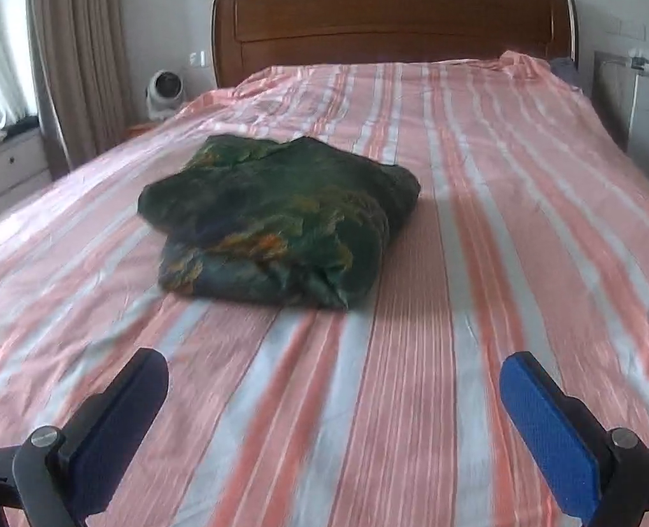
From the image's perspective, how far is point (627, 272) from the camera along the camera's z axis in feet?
1.359

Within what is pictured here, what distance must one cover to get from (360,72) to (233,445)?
1.597 metres

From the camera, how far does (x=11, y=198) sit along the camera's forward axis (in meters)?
1.566

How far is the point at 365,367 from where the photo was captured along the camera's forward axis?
329mm

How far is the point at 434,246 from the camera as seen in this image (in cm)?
49.2

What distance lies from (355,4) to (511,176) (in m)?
1.383

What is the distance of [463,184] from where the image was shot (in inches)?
27.49

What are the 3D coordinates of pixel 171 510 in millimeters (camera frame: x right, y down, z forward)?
(-108, 176, 219)

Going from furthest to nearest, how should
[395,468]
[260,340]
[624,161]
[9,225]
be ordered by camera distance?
[624,161] → [9,225] → [260,340] → [395,468]

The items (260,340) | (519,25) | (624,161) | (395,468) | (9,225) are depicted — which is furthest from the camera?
(519,25)

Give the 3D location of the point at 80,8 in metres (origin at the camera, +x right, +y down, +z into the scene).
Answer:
(-1.455, -1.471, 1.589)

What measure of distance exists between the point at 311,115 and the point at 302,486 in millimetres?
1228

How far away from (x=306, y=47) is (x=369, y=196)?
5.258 ft

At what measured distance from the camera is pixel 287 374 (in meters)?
0.329

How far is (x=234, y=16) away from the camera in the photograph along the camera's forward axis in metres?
1.728

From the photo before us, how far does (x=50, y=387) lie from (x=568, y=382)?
0.497 metres

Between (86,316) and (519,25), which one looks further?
(519,25)

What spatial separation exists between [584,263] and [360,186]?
1.050 feet

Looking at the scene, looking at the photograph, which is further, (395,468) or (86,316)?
(86,316)

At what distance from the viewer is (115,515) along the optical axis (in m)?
0.211

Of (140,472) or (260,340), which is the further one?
(260,340)

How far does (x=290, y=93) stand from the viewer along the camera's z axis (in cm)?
148.9

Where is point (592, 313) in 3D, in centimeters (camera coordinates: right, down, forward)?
(29.6, 6.0, 35.6)
